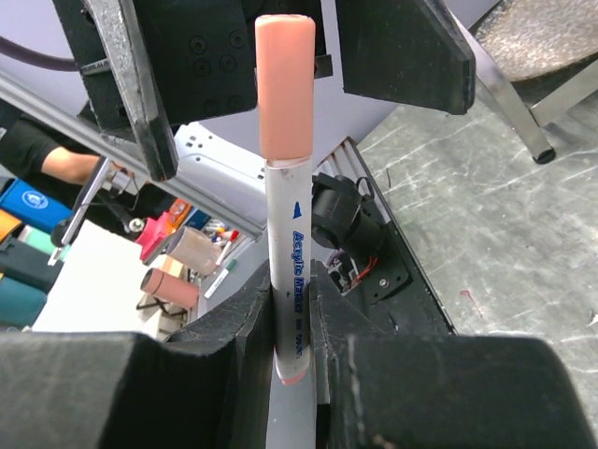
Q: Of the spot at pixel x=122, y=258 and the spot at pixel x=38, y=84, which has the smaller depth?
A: The spot at pixel x=38, y=84 is nearer.
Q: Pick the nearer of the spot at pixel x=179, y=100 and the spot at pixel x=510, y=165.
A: That would be the spot at pixel x=179, y=100.
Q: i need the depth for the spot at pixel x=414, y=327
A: 18 inches from the camera.
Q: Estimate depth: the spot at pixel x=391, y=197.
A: Close to 24 inches.
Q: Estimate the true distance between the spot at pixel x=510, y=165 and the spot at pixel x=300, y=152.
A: That's roughly 18 inches.
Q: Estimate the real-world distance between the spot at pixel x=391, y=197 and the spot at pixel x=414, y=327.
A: About 9 inches, straight-line.
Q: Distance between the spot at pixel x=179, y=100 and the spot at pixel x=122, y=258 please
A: My estimate is 113 inches.
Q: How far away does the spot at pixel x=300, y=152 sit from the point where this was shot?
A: I'd say 4 inches.
